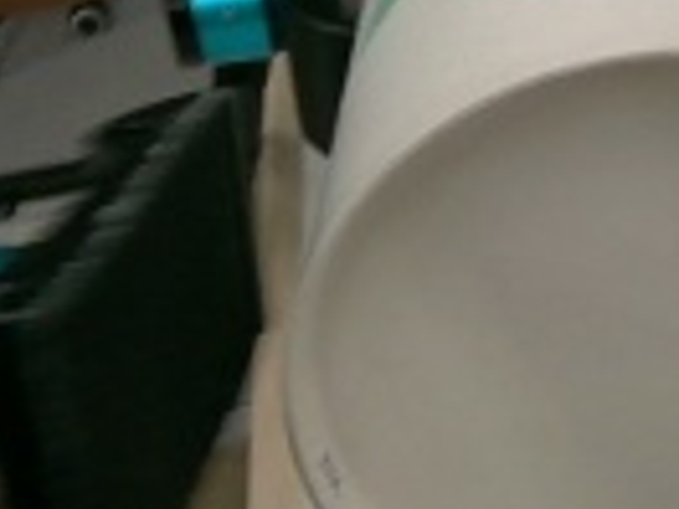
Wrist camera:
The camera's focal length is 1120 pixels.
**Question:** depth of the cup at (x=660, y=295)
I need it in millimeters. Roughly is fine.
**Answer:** 72

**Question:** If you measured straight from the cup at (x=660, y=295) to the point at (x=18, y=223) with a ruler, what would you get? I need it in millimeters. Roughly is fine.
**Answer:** 1513

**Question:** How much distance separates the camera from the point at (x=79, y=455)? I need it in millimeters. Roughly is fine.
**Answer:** 68

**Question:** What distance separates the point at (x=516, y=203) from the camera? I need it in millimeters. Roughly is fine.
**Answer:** 69

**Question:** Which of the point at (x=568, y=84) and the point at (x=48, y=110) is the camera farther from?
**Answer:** point at (x=48, y=110)

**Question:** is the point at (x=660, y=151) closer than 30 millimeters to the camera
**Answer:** No.

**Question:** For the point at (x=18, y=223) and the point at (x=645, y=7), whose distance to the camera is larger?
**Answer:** point at (x=18, y=223)

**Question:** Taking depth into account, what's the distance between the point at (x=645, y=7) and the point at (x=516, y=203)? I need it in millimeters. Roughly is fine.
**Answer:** 14

